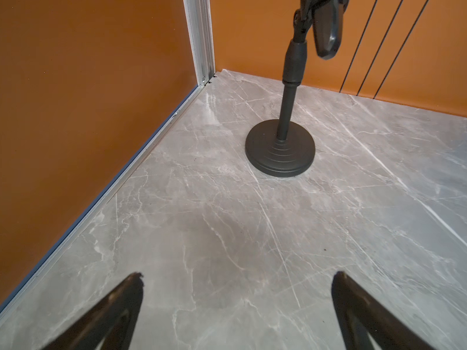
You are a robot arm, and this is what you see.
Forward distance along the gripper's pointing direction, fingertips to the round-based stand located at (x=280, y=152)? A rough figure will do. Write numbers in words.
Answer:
two hundred sixteen millimetres
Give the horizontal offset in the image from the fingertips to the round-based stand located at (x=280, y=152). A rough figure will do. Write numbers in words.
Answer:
right: sixty-three millimetres
